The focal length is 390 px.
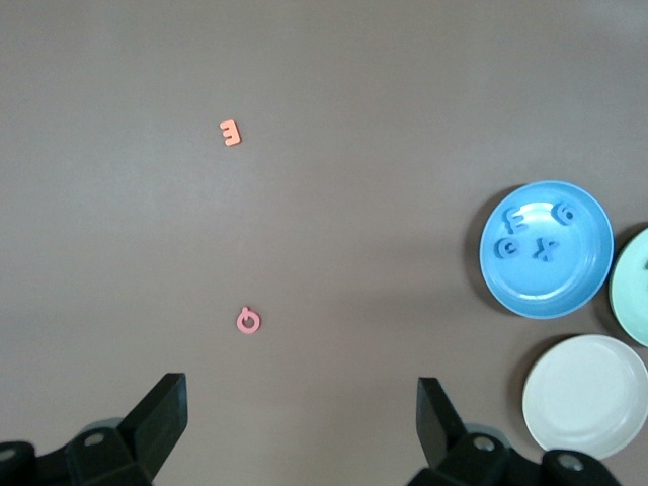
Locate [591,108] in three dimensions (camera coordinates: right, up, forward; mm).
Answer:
(385, 202, 566)

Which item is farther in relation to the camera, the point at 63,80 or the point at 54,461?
the point at 63,80

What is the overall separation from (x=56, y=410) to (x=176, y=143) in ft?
1.410

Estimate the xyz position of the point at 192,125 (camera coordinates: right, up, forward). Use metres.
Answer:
(-0.186, 0.169, 0.541)

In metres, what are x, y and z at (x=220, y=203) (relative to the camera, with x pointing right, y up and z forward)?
(-0.151, 0.063, 0.553)

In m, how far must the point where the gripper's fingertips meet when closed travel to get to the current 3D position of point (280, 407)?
0.464

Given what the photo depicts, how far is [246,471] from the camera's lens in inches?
23.45

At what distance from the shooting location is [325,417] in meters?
0.593

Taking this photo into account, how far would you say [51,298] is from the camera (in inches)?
21.86

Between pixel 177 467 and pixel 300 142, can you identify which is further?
pixel 177 467

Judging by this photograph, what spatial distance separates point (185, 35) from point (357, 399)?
1.881 feet

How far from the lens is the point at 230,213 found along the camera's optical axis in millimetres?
555

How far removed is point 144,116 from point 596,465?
0.591m

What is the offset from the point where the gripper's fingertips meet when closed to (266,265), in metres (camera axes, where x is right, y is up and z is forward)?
(-0.077, 0.036, 0.401)

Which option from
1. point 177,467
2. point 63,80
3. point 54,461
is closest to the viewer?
point 54,461

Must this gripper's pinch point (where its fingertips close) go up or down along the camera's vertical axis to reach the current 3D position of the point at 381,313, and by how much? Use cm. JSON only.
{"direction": "down", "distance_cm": 3.5}

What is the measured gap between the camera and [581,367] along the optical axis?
1.959 ft

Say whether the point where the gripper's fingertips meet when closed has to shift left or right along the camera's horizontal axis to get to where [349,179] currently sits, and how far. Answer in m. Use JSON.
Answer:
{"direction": "right", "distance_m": 0.042}

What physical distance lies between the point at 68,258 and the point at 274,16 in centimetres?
44.4

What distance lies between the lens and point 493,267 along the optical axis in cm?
57.1

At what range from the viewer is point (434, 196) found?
0.567 metres

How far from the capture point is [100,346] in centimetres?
56.6

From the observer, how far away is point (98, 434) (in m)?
0.104

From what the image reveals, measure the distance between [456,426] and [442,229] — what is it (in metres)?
0.481

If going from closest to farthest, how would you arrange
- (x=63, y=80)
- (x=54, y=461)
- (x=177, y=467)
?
(x=54, y=461)
(x=63, y=80)
(x=177, y=467)

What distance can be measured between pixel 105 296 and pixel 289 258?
268 mm

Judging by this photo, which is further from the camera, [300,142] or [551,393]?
[551,393]
